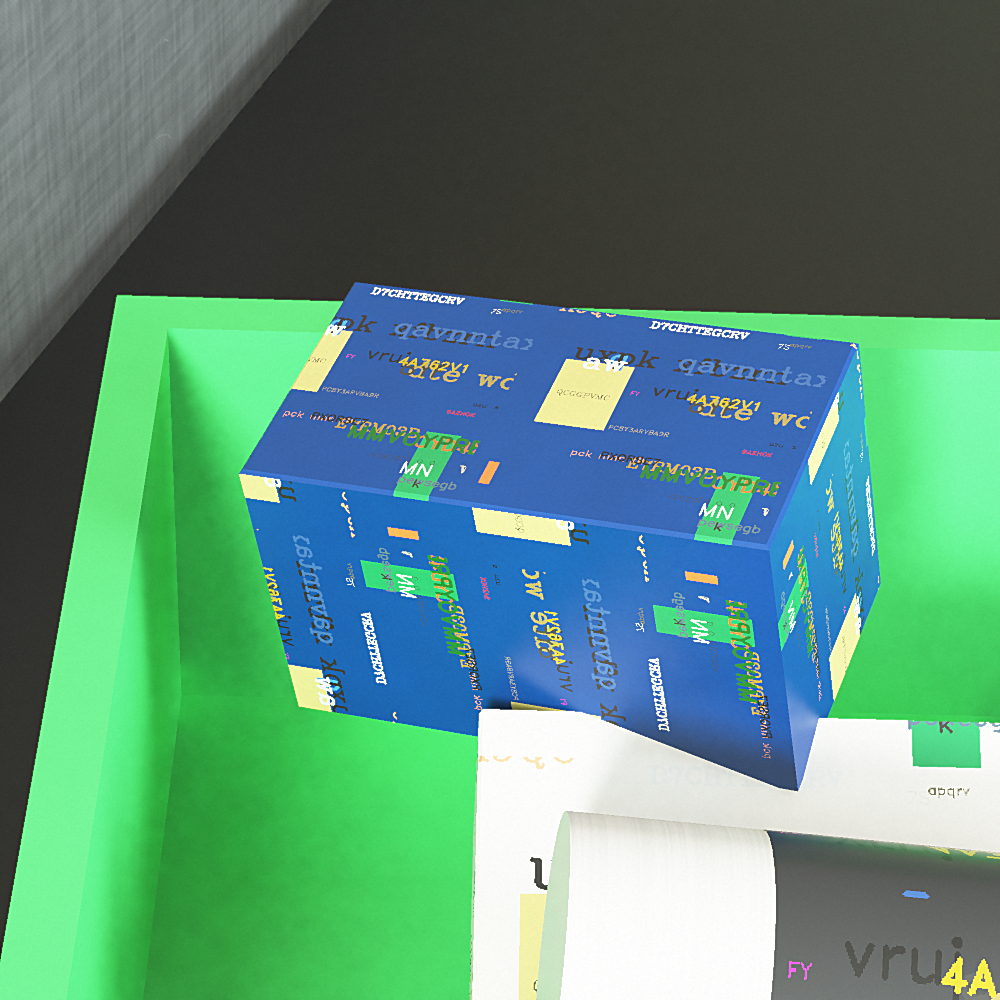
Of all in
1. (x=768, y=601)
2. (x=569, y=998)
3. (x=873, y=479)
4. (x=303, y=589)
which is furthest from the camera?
(x=873, y=479)

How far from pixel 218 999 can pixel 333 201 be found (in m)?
0.36

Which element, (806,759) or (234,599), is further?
(234,599)

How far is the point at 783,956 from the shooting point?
64.0 centimetres

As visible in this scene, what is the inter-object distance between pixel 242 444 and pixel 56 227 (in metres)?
0.23

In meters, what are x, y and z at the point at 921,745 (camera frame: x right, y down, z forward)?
(0.092, 0.053, 0.727)

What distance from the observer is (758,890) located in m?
0.65

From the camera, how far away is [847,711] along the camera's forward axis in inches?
34.87

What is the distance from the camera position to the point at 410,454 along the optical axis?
0.71m

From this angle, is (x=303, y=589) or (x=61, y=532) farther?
(x=61, y=532)

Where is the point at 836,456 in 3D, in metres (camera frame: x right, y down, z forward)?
(0.072, -0.009, 0.713)

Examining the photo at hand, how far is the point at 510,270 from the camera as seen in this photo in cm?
105.7

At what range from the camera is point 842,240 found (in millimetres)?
1076

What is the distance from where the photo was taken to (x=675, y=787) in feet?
2.37

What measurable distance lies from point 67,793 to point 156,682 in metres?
0.13

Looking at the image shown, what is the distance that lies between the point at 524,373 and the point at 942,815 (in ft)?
0.43

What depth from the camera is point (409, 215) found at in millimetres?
1080
